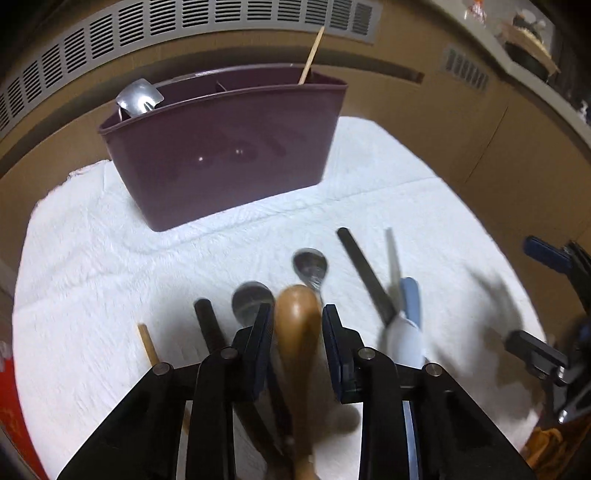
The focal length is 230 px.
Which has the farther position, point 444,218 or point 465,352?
point 444,218

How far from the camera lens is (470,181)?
24.60 inches

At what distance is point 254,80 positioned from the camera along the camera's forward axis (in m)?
0.165

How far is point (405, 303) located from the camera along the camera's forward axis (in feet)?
0.451

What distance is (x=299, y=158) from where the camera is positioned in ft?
0.600

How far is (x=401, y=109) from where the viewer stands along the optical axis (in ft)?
1.168

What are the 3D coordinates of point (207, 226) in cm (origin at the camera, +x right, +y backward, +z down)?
(-7.4, -17.8, -1.9)

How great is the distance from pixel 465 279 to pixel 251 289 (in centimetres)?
19.6

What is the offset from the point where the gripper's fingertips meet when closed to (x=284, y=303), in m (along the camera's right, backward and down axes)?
(-0.007, -0.008, -0.002)

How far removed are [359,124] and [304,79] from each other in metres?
0.179

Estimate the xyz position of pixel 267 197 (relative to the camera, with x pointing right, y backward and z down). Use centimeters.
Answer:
(-2.6, -20.3, -4.8)

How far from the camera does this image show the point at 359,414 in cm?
11.1

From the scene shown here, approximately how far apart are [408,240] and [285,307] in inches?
5.18

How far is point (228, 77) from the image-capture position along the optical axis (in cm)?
15.3

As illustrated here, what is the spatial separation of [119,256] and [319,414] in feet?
0.633

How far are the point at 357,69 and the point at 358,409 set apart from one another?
42.0cm

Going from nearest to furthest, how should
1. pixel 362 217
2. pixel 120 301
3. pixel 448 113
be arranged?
pixel 120 301
pixel 362 217
pixel 448 113

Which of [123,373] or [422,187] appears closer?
[123,373]

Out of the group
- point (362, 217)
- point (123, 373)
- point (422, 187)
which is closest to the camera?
point (123, 373)

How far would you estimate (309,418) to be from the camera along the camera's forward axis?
10.8 centimetres

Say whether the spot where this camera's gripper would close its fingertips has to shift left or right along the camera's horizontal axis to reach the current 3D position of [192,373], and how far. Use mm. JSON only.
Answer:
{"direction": "left", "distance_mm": 37}

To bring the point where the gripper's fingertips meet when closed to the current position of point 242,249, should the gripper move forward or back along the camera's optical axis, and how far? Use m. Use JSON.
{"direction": "forward", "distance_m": 0.039}

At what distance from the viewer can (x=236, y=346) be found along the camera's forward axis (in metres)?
0.080

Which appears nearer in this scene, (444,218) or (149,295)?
(149,295)

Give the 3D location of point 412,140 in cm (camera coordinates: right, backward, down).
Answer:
(27.4, -44.3, -25.9)

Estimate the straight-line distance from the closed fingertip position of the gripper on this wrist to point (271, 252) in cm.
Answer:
5.5

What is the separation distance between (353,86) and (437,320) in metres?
0.348
